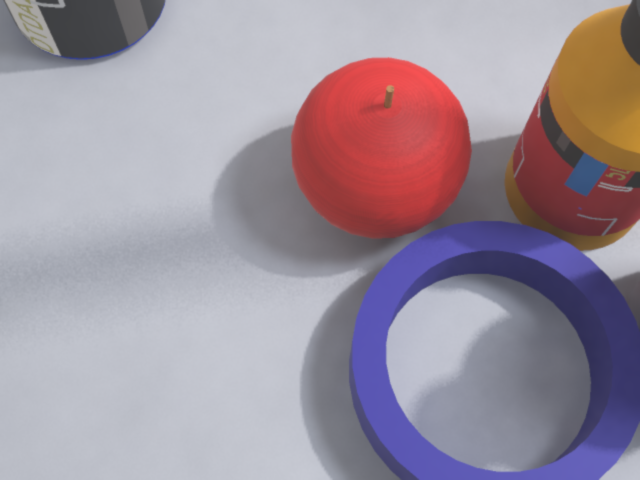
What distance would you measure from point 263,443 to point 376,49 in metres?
0.170

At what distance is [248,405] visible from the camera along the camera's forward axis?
0.304m

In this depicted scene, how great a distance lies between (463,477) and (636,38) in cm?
14.2

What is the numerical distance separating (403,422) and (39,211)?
0.162 metres

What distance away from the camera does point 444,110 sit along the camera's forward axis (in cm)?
28.7

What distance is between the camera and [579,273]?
0.980 feet

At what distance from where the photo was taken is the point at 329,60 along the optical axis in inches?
14.14

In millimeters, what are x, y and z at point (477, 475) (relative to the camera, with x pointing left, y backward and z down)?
(-50, -272, 75)

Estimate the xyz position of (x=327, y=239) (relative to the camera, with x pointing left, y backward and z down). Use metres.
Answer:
(-0.003, -0.328, 0.000)

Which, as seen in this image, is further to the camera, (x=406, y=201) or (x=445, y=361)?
(x=445, y=361)

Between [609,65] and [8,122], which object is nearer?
[609,65]

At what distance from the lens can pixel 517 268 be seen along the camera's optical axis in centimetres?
31.3

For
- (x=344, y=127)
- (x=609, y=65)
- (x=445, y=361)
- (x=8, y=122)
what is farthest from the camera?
(x=8, y=122)

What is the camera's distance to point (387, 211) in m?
0.287

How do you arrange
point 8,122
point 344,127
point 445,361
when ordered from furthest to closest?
point 8,122, point 445,361, point 344,127

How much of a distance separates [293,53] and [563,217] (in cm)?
13.2

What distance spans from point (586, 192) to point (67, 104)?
8.11 inches

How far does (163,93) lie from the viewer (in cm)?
35.2

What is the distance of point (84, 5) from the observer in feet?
1.057

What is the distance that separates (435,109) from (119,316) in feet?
0.449

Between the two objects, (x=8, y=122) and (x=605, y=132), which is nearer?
(x=605, y=132)

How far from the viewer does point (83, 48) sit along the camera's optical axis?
0.346 m

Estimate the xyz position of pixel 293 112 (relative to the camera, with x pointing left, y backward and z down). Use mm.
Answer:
(11, -349, -52)
